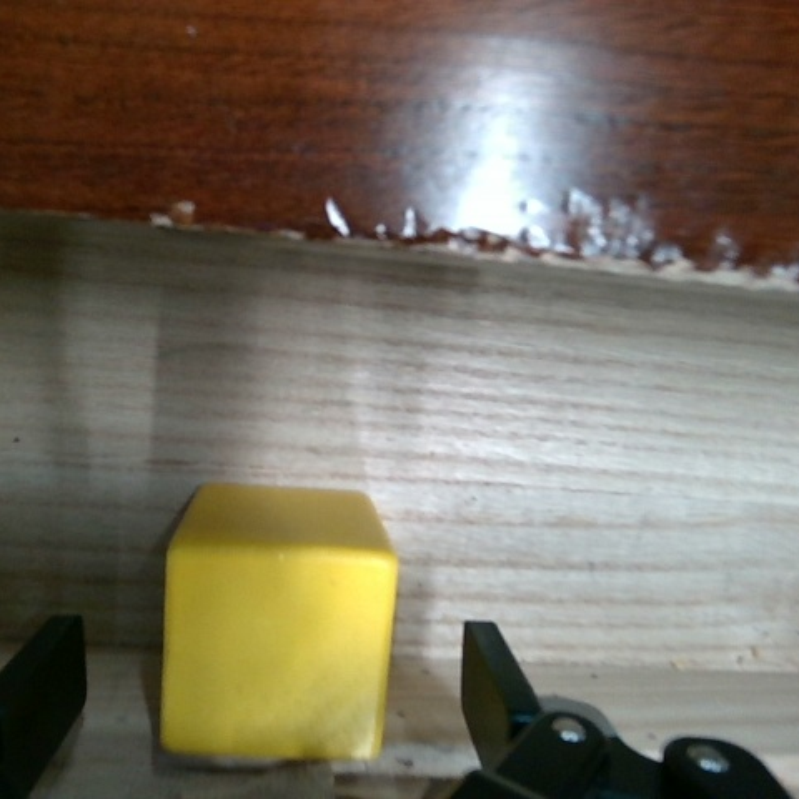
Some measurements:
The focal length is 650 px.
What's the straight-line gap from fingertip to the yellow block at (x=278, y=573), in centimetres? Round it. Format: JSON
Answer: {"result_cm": 4}
